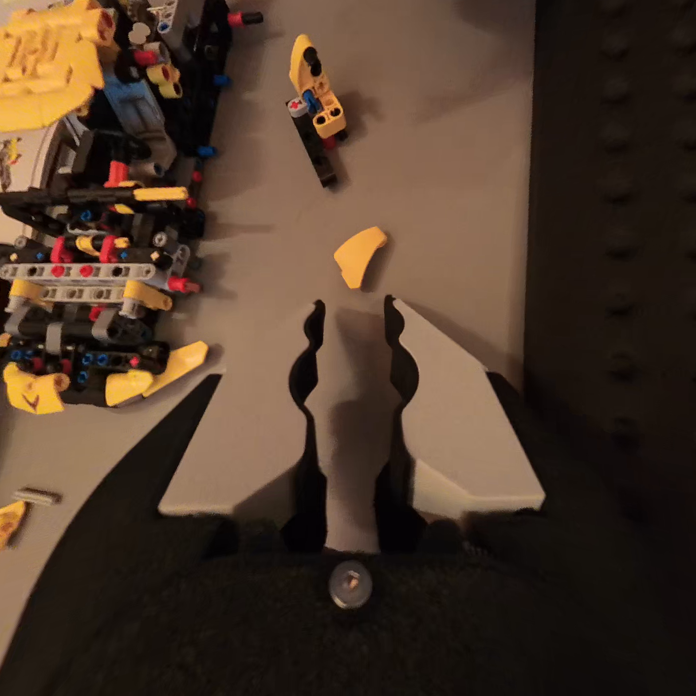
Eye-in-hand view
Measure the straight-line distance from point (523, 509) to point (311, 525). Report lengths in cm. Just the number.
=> 10.6
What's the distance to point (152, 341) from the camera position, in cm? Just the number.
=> 16.9
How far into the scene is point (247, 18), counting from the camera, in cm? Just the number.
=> 19.6
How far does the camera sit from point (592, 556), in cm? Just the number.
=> 5.6
